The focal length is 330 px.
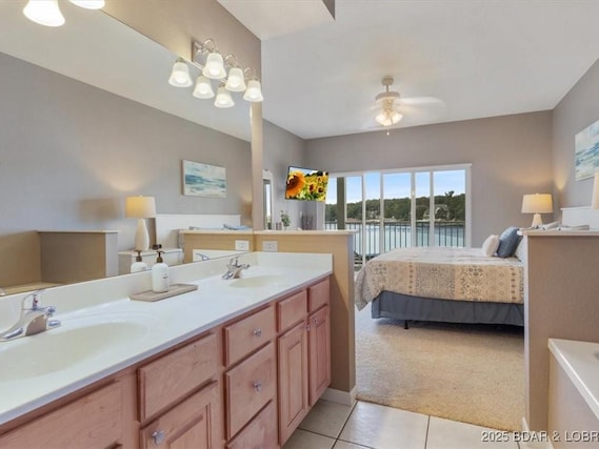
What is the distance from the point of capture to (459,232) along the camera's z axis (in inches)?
227

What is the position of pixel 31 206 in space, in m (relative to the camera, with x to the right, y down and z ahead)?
(-0.92, -0.06, 1.12)

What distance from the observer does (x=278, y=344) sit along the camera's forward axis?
1493 millimetres

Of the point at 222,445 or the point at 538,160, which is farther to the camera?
the point at 538,160

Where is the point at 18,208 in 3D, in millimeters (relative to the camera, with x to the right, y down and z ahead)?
(-936, -53, 1082)

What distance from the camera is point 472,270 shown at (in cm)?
305

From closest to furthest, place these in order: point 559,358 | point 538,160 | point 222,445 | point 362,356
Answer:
1. point 222,445
2. point 559,358
3. point 362,356
4. point 538,160

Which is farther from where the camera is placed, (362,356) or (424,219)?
(424,219)

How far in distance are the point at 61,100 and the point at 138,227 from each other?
1.88 feet

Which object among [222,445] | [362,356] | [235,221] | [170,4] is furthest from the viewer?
[362,356]

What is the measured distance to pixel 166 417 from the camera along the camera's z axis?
0.92 m

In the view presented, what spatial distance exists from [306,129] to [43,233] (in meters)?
5.29

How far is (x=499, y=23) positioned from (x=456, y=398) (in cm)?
292

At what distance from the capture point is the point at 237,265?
1.99m

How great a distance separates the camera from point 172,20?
1.81m

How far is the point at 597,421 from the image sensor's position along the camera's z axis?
1.12 metres

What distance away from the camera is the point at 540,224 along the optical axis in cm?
473

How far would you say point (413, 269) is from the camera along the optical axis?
3214 mm

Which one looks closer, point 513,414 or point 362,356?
point 513,414

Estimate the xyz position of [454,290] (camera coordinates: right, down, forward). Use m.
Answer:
(1.43, 0.61, 3.07)

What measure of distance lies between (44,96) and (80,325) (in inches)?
31.7

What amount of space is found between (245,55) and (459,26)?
1.83 m

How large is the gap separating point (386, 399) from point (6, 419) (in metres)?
2.01
